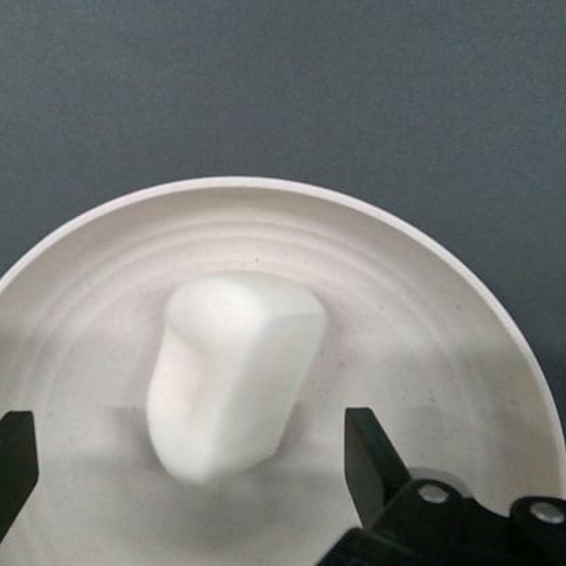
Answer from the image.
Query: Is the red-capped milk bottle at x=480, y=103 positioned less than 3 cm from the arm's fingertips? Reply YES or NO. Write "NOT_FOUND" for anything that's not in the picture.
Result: NOT_FOUND
Query: How far are the fingers' ends from the plate at x=58, y=308? Write "NOT_FOUND" for anything that's not in the picture.
Result: 6.3 cm.
